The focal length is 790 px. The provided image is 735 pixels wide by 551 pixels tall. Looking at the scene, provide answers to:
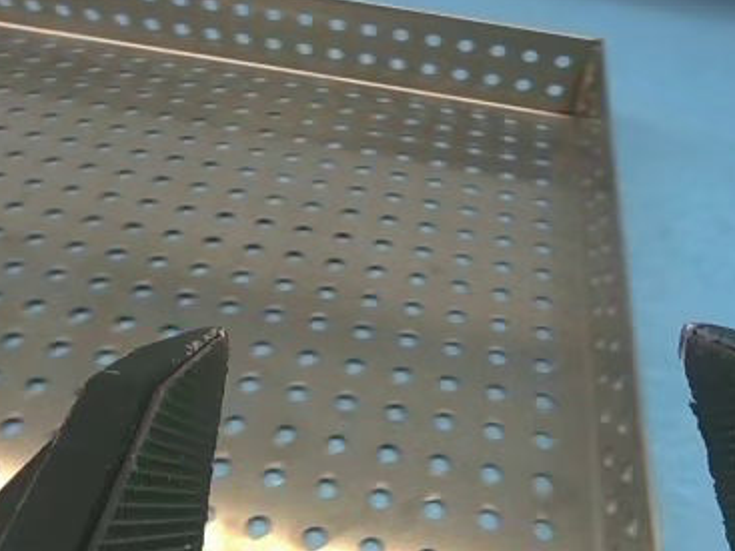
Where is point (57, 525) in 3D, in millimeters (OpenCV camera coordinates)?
(-25, 20, 63)

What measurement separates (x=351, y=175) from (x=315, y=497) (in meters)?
0.156

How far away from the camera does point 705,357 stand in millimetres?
100

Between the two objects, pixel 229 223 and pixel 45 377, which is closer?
pixel 45 377

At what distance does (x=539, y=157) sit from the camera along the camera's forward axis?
35.9cm

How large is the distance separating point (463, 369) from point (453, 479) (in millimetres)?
43

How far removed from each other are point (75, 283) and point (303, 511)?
11.8 cm

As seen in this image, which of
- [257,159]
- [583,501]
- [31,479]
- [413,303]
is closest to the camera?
[31,479]

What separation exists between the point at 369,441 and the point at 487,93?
0.216m

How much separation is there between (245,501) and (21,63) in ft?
0.868

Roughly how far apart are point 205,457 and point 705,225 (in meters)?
0.298

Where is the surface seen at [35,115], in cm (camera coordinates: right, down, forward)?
(-14.6, -7.1, 34.6)

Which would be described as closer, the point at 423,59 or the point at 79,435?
the point at 79,435

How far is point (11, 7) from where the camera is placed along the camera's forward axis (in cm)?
39.1

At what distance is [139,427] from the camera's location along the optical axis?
0.238 feet

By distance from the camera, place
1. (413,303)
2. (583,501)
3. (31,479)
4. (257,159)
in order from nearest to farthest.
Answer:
(31,479) < (583,501) < (413,303) < (257,159)

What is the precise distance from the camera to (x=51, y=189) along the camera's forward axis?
31.0cm

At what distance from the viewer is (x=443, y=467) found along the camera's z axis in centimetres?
23.2

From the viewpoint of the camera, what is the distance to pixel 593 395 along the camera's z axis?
25.3 cm

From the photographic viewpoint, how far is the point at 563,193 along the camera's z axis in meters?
0.338

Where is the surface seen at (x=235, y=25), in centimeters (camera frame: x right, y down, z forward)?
(-6.4, -12.1, 38.0)

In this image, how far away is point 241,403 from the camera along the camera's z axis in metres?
0.241

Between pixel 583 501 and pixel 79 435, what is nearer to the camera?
pixel 79 435
